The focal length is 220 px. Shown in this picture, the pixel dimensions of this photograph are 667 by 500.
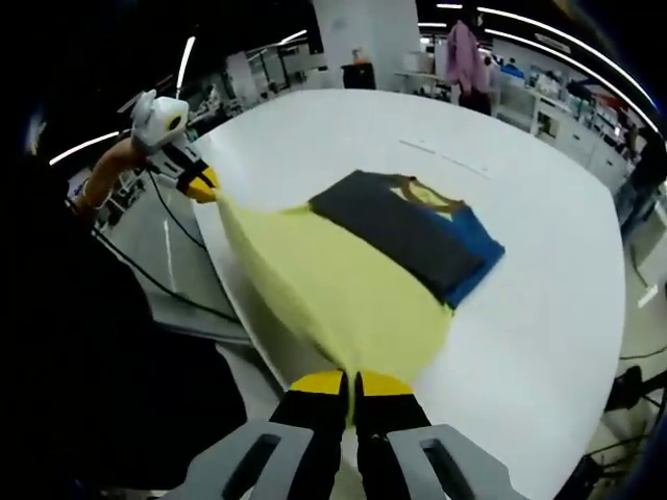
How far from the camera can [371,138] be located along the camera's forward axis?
568 mm

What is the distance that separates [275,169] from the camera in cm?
54.3

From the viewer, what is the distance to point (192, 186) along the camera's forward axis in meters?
0.229

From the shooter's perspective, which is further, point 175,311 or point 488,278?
point 488,278

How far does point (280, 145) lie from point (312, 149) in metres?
0.162

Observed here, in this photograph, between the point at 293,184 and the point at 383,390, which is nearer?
the point at 383,390

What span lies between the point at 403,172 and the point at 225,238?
0.406 meters

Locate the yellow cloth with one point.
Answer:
[334,292]

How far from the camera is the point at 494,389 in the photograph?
0.186 meters

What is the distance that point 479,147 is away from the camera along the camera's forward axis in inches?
19.09

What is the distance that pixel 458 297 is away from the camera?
0.260 meters

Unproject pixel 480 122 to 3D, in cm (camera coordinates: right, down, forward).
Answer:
(53.3, -57.7, 61.2)

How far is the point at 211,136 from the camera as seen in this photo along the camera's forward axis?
3.630 feet

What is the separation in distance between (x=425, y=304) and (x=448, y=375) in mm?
90

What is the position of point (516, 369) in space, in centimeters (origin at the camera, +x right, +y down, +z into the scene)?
(20.9, 12.5, 19.1)

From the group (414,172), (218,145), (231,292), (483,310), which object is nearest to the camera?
(483,310)

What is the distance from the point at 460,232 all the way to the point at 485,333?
0.542 feet

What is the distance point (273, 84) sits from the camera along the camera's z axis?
358.0 centimetres
